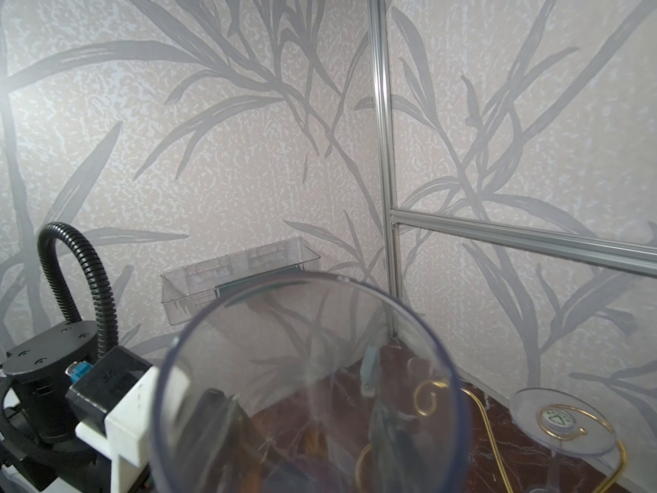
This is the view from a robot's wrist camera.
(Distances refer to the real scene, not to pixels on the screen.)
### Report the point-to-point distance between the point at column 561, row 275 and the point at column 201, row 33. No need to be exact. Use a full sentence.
The segment joining the point at column 561, row 275 and the point at column 201, row 33 has a length of 834 mm.

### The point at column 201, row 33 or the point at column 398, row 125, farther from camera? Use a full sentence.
Seen from the camera, of the point at column 201, row 33 and the point at column 398, row 125 the further one is the point at column 398, row 125.

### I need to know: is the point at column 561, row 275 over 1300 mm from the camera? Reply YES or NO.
NO

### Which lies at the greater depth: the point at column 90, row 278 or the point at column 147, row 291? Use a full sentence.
Of the point at column 90, row 278 and the point at column 147, row 291, the one sitting further away is the point at column 147, row 291.

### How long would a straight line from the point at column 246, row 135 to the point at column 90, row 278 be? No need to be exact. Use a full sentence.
The distance of the point at column 246, row 135 from the point at column 90, row 278 is about 551 mm.

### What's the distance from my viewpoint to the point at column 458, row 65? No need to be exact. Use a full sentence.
From the look of it, the point at column 458, row 65 is 611 mm from the camera.

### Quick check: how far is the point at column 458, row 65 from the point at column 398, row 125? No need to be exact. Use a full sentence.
The segment joining the point at column 458, row 65 and the point at column 398, row 125 has a length of 195 mm.

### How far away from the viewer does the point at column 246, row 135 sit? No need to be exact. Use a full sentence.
The camera is separated from the point at column 246, row 135 by 637 mm.

